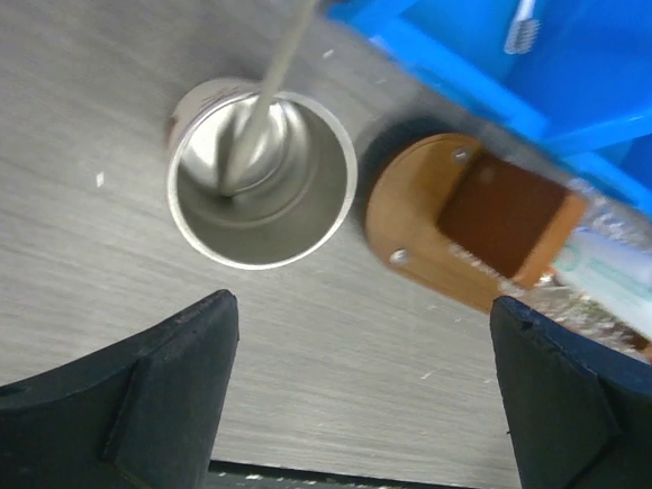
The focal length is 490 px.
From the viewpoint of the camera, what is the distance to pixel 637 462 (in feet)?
0.21

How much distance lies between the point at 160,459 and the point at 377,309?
27.6 centimetres

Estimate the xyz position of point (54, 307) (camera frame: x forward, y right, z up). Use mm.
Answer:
(281, -149, -35)

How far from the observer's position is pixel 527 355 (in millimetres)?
110

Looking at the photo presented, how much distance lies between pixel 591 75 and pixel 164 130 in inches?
9.33

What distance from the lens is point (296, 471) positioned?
0.41 meters

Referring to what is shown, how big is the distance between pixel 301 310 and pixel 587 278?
0.18 meters

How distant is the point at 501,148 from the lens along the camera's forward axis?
0.34 metres

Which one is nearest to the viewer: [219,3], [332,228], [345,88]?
[332,228]

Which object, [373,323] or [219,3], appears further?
[373,323]

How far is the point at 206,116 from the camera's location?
0.19 meters

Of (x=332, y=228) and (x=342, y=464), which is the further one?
(x=342, y=464)

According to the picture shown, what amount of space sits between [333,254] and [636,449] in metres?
0.27

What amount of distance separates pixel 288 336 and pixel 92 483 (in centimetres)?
27.2

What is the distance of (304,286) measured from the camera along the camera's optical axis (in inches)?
13.07

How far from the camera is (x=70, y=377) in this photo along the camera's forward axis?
0.280 ft

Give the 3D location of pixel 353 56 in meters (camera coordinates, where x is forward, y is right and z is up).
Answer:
(0.278, 0.016, 0.108)

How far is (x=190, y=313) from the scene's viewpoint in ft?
0.41

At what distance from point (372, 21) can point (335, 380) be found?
0.868ft

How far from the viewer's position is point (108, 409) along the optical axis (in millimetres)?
80

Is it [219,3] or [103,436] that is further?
[219,3]

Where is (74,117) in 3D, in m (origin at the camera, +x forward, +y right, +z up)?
(0.245, -0.121, 0.061)

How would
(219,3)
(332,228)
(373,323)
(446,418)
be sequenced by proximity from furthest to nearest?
(446,418)
(373,323)
(219,3)
(332,228)
